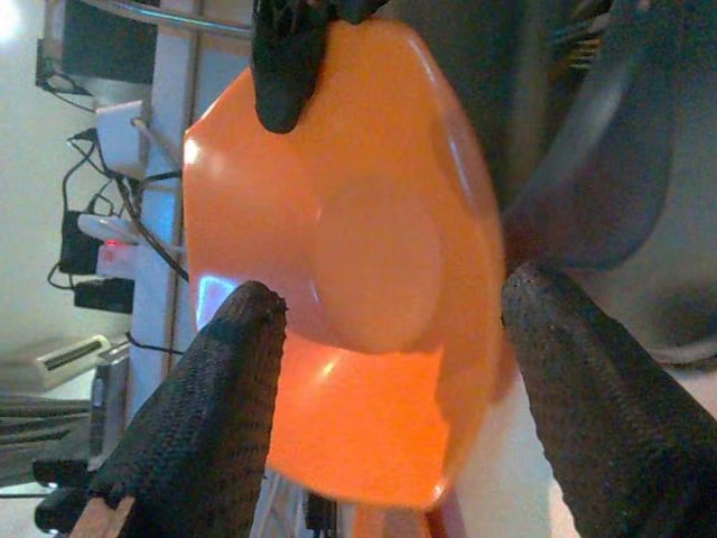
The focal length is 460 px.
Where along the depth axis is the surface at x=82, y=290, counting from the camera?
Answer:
The depth is 0.546 m.
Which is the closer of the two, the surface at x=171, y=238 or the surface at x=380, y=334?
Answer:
The surface at x=380, y=334 is nearer.
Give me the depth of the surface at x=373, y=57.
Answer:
Looks like 0.171 m.
